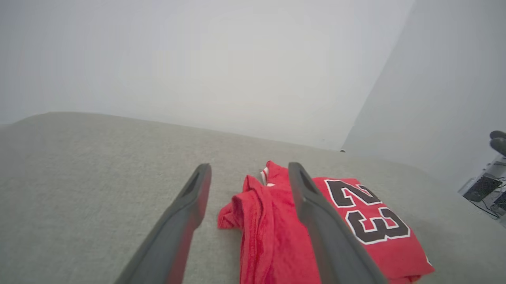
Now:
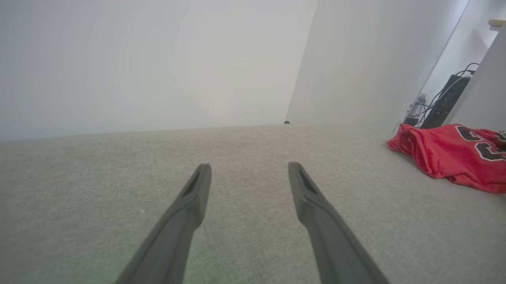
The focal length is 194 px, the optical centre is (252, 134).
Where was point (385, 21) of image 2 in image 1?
[460, 76]
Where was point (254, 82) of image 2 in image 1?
[319, 113]
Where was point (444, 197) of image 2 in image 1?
[441, 226]
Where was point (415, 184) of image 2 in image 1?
[420, 211]
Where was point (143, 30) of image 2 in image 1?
[252, 70]
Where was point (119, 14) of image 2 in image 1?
[241, 60]
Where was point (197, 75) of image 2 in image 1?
[278, 102]
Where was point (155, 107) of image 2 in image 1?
[245, 118]
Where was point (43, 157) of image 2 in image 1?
[200, 134]
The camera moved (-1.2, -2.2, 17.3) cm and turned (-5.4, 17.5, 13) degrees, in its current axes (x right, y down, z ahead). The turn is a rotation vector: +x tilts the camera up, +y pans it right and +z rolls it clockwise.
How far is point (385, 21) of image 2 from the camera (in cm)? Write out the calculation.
In image 1: (460, 76)
Lens distortion: too large to triangulate
Depth by eye ≈ 70.1 cm
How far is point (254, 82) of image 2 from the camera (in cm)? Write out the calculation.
In image 1: (319, 113)
Lens distortion: small
With the camera's turn undone = (319, 113) rotated by (5.4, -17.5, -13) degrees = (250, 88)
Shift in y = 88 − 82 = 6 px, too small to triangulate
Depth by eye ≈ 56.1 cm
